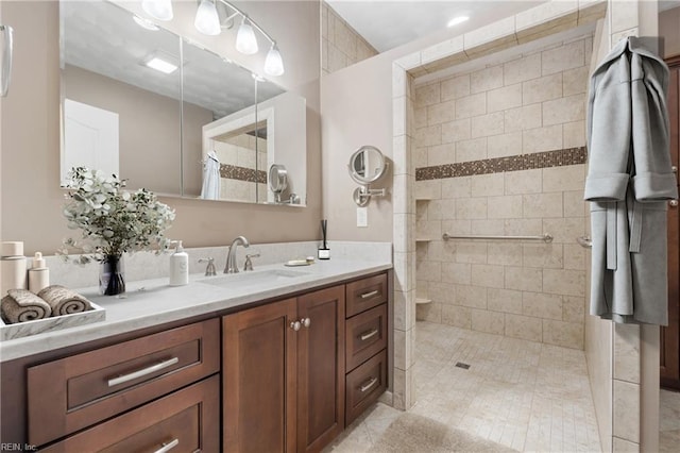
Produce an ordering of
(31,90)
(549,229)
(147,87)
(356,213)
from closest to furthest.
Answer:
(31,90), (147,87), (356,213), (549,229)

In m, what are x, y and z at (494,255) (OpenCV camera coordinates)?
(1.59, 0.30, 3.18)

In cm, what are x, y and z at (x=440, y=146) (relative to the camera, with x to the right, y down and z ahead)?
(114, -91, 351)

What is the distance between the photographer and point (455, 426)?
1.72 metres

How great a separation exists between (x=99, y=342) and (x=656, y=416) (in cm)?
201

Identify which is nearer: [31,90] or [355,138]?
[31,90]

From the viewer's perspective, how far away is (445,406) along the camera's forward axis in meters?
1.92

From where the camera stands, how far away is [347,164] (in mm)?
2182

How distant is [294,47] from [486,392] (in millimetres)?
2734

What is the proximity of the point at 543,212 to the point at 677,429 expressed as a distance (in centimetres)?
173

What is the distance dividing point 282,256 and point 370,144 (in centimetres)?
96

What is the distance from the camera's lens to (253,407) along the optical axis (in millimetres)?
1107

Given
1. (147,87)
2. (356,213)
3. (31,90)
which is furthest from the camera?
(356,213)

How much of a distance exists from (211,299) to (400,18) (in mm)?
2723

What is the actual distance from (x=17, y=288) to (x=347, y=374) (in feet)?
4.39

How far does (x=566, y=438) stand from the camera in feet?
5.36

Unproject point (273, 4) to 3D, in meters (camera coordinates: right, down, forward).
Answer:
(-0.45, -1.49, 2.09)

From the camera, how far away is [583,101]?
2705 mm

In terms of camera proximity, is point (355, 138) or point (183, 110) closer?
point (183, 110)

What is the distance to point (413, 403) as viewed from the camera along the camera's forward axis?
195 cm

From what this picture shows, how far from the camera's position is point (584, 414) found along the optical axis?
183 centimetres

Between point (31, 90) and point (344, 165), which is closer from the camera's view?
point (31, 90)

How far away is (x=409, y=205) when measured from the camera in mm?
1950
